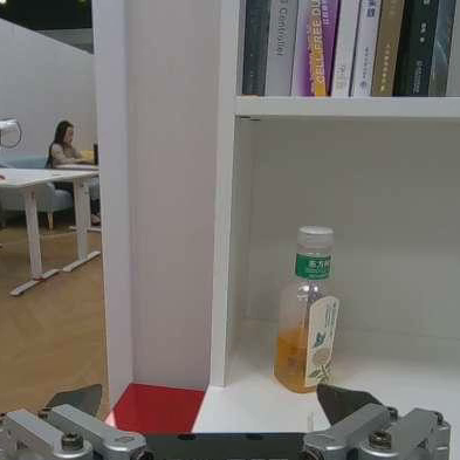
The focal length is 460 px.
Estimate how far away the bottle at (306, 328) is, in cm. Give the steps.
Physical span ≈ 20.3 cm
Edge pixels: (300, 391), (318, 226)
Apparent span = sqrt((318 - 300)^2 + (391 - 226)^2) = 166 px
Depth = focal length * physical span / apparent span = 460 * 20.3 / 166 = 56.3 cm
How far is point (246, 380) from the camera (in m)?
0.600
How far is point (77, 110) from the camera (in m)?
5.949
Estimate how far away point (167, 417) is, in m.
0.785
